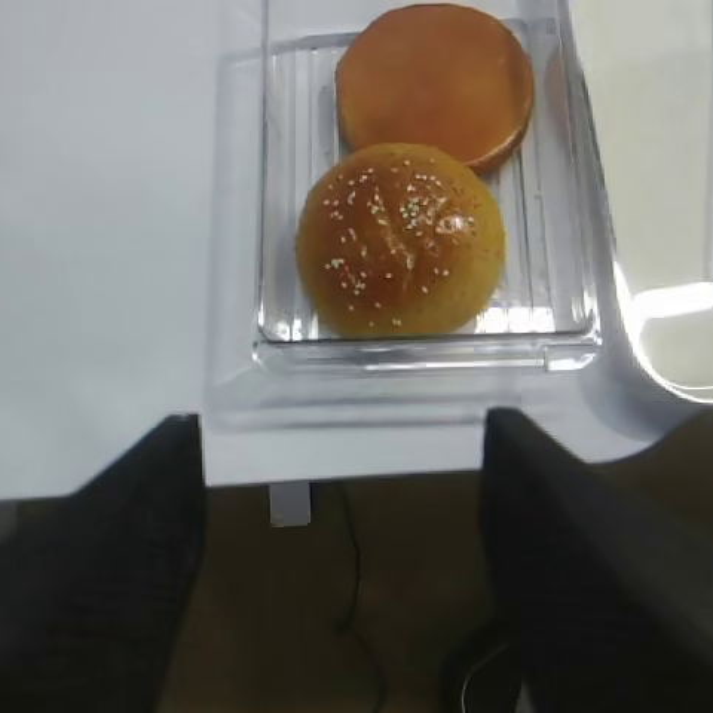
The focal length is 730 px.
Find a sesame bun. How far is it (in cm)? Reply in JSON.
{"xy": [401, 241], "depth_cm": 30.2}
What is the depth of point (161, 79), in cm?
39.2
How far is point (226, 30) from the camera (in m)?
0.40
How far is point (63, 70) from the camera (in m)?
0.40
